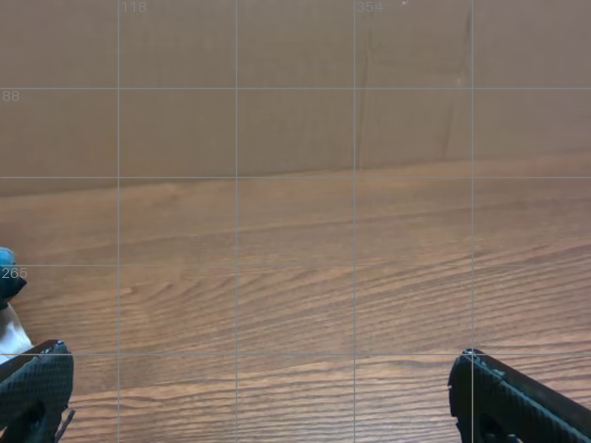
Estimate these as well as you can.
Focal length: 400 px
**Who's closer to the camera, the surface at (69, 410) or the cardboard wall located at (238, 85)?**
The surface at (69, 410)

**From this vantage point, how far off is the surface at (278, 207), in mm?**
Approx. 531 mm

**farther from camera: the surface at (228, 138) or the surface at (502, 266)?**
The surface at (228, 138)

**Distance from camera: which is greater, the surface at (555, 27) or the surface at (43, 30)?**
The surface at (555, 27)

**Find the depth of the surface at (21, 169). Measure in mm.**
Approx. 559 mm

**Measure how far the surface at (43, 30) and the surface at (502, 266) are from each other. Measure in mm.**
Approx. 603 mm

